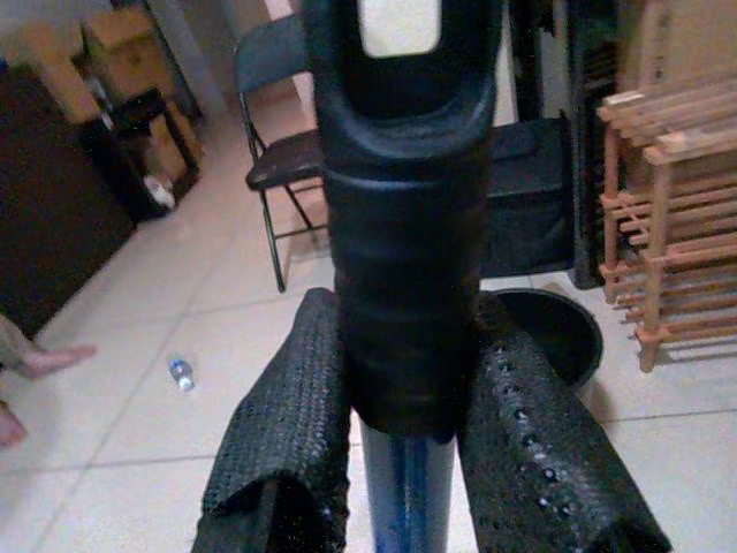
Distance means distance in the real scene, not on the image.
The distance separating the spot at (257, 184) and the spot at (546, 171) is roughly 0.738 m.
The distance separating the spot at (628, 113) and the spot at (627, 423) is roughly 0.526 m.
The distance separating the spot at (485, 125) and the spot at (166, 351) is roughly 1.467 m.
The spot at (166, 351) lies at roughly 1.371 m from the camera.
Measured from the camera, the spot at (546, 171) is 1.085 m away.
